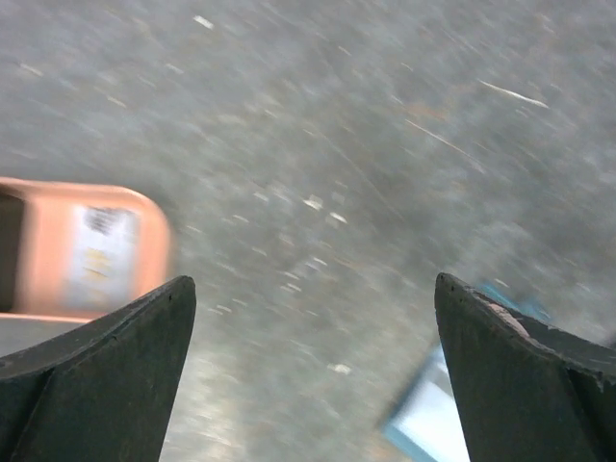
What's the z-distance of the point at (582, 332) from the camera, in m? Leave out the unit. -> 0.367
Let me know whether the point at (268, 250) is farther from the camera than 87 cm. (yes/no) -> No.
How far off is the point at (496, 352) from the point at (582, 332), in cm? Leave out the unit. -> 34.5
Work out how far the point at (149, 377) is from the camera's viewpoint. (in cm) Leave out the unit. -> 10.9
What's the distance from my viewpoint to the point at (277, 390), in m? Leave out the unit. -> 0.339
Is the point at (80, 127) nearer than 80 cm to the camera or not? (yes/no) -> Yes.
